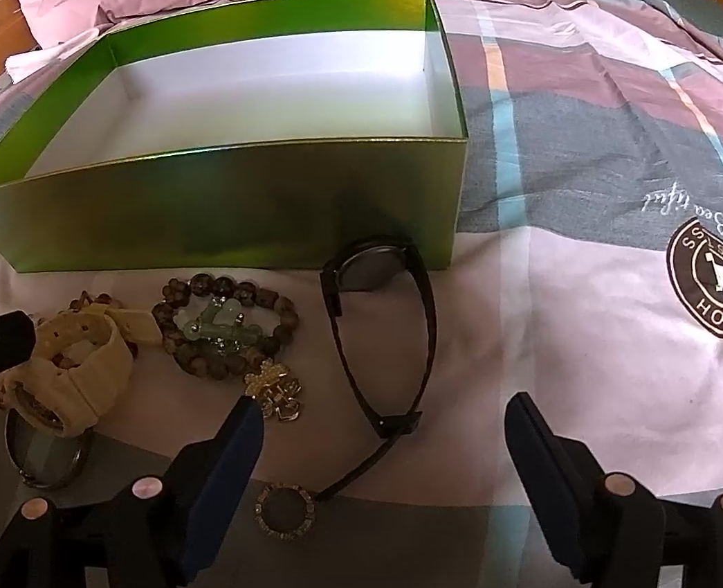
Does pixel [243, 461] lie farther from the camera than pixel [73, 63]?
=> no
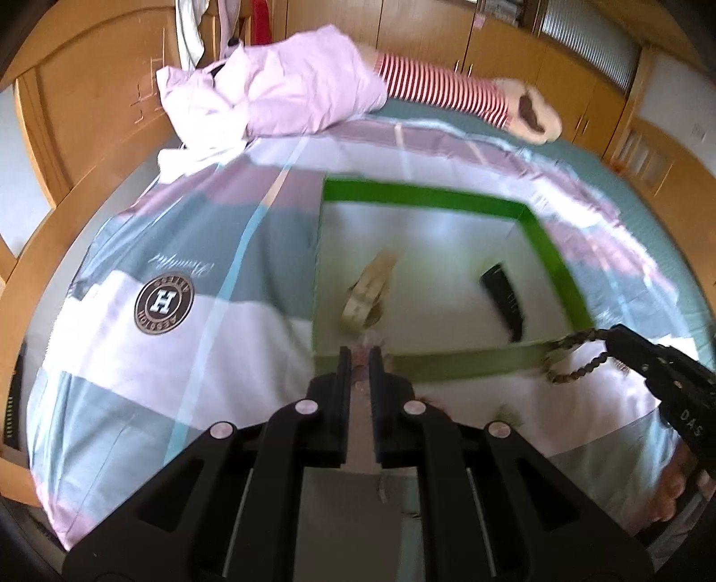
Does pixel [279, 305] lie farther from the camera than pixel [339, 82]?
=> no
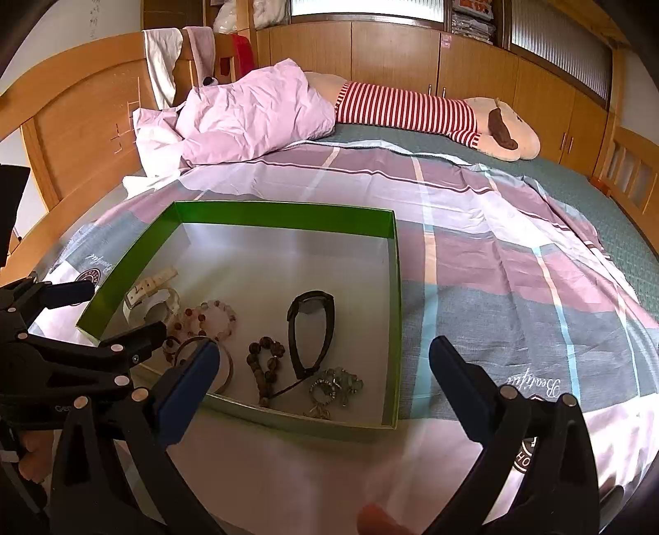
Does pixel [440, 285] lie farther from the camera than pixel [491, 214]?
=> no
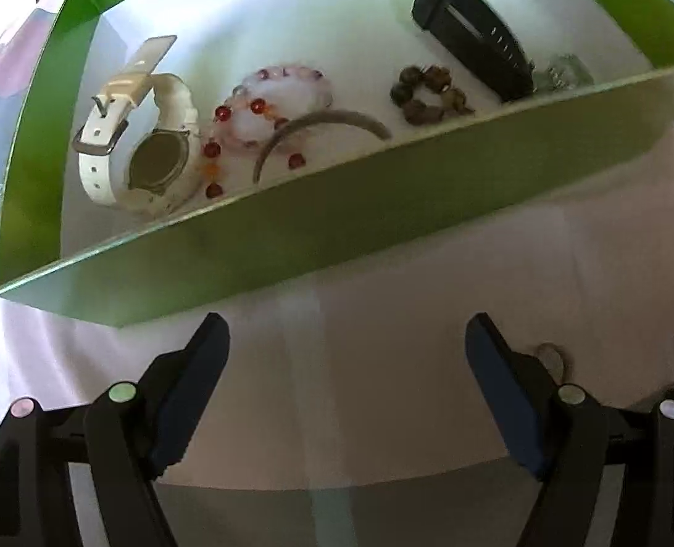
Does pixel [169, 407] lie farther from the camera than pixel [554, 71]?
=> no
